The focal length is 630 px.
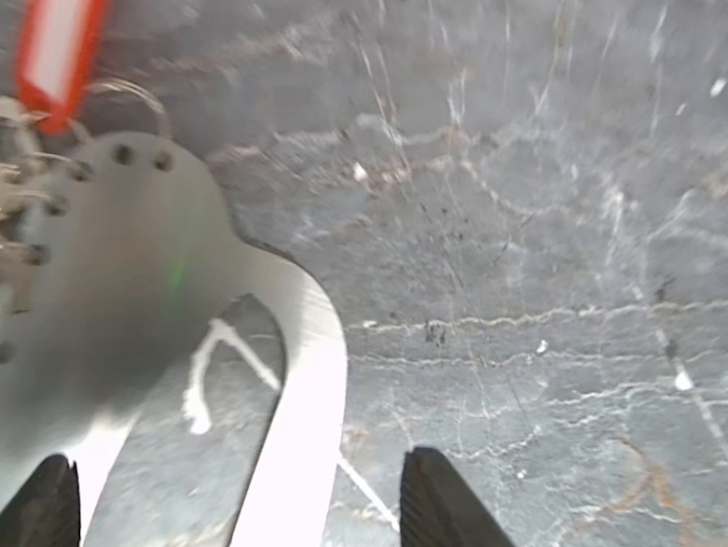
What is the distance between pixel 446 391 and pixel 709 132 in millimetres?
91

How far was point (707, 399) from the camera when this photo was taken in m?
0.18

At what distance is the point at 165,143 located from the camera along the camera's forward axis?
0.440 feet

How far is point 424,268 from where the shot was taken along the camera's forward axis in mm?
156

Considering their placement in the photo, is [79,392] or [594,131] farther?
[594,131]

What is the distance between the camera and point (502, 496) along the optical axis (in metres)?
0.17

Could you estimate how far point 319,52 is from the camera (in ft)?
0.47

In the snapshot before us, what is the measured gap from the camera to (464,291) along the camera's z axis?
15.9 cm

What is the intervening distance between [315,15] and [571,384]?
0.10m

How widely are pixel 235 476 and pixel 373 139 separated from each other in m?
0.08

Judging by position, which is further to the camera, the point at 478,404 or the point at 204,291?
the point at 478,404

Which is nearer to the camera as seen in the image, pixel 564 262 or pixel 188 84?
pixel 188 84

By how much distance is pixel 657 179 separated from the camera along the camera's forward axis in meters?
0.17

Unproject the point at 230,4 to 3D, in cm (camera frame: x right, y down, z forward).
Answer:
(-3.1, -5.8, 13.4)

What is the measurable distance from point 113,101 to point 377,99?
0.202ft

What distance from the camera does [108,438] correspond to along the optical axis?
0.14 metres

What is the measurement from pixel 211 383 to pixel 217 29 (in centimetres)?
7.5

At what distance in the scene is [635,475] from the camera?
6.99 inches

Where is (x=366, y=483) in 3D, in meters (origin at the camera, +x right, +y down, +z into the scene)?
(-0.001, 0.043, 0.158)

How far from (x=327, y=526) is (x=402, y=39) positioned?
4.19 inches

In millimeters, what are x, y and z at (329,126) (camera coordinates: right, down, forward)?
(-8, -32, 145)
